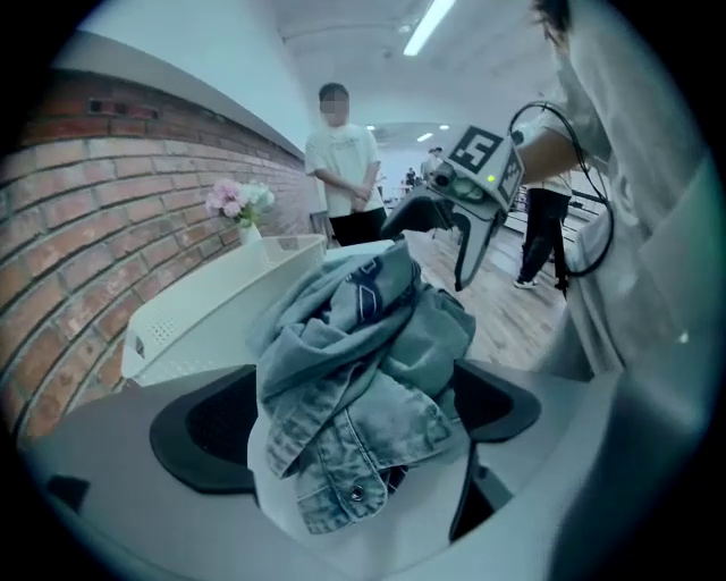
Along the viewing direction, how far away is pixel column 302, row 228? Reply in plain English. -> Somewhere near 1582 mm.
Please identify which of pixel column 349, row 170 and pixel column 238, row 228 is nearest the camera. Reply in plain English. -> Pixel column 238, row 228 is nearer.
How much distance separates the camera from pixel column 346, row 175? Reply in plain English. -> It's roughly 924 mm from the lens.
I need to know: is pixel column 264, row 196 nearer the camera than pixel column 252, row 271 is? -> nope
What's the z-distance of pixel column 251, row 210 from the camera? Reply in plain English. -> Around 432 mm.
